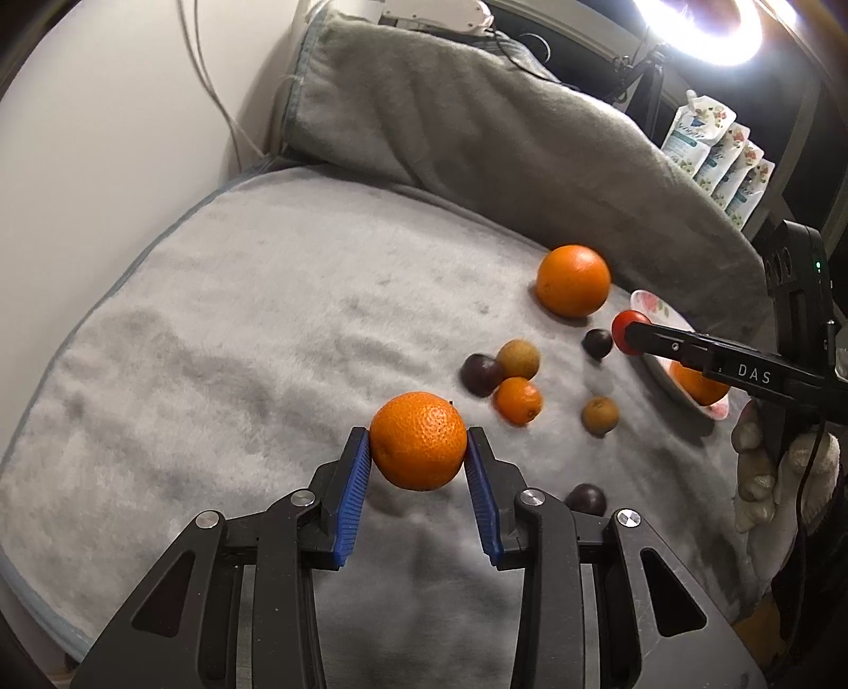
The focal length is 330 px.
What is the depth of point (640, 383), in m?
0.249
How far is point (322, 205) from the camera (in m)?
0.275
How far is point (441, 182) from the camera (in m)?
0.338
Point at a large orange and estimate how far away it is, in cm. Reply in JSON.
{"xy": [416, 434], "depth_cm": 10.4}
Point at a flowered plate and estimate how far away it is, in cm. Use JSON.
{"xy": [646, 302], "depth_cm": 31.7}
